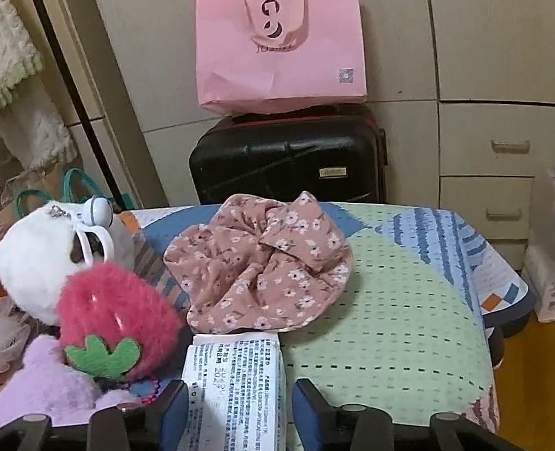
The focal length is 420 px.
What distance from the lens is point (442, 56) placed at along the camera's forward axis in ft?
2.639

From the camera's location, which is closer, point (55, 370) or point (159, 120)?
point (55, 370)

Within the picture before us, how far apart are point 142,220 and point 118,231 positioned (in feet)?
0.370

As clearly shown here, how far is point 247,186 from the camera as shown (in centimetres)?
79.8

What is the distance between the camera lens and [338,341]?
193 mm

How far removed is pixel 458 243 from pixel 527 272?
37.13 inches

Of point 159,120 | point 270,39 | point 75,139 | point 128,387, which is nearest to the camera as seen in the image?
point 128,387

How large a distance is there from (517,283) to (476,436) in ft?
1.009

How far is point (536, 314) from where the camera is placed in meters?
0.946

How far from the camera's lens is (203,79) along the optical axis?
2.563 feet

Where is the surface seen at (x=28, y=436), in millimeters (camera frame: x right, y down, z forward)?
(-51, 42, 68)

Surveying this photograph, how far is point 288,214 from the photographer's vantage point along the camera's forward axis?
0.198 m

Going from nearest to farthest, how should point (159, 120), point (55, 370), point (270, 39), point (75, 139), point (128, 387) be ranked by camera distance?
point (55, 370) → point (128, 387) → point (270, 39) → point (159, 120) → point (75, 139)

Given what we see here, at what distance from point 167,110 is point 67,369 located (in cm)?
89.1

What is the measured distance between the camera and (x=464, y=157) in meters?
0.925

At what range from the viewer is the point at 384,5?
76.6 cm

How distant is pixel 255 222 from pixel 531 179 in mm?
938

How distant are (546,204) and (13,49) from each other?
1.342m

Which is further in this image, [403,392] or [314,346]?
[314,346]

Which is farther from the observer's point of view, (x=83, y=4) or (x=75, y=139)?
(x=75, y=139)

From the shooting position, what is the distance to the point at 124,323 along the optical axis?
166 mm

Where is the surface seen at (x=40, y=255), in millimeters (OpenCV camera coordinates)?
(-127, 12, 205)

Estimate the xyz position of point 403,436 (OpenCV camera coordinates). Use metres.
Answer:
(0.029, 0.046, 0.083)
